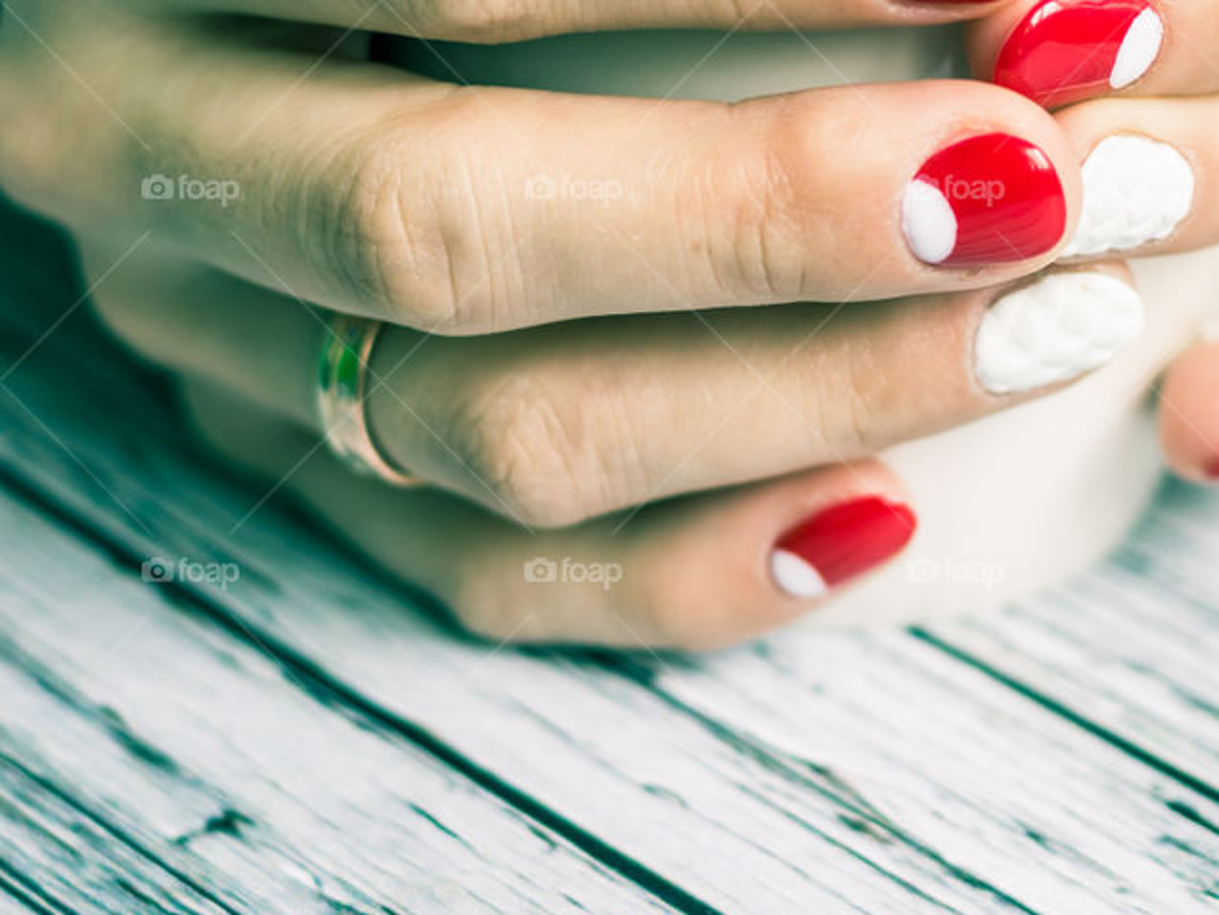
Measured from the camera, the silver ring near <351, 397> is 11.6 in away.
